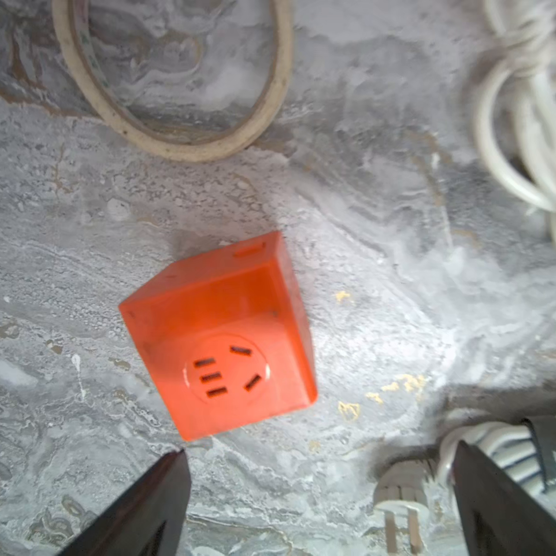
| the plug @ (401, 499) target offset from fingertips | right by 4.8 centimeters, then down by 10.5 centimeters, then forward by 5.0 centimeters |
